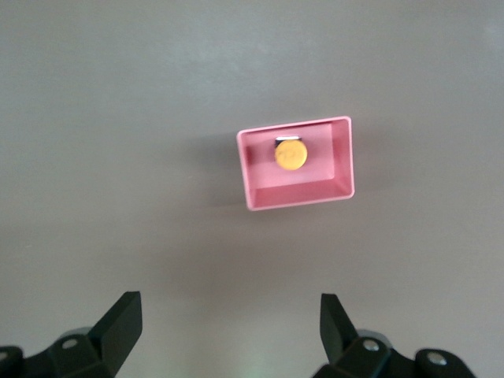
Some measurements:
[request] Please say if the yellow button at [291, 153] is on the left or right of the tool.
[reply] right
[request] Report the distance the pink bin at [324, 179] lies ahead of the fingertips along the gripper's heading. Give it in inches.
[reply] about 12.4 inches
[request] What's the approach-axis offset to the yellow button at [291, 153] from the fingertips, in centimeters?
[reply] about 22.7 centimeters
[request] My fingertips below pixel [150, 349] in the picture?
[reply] no
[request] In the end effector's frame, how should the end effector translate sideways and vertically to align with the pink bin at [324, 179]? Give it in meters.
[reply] 0.124 meters right, 0.041 meters up
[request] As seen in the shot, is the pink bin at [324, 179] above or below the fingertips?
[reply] above
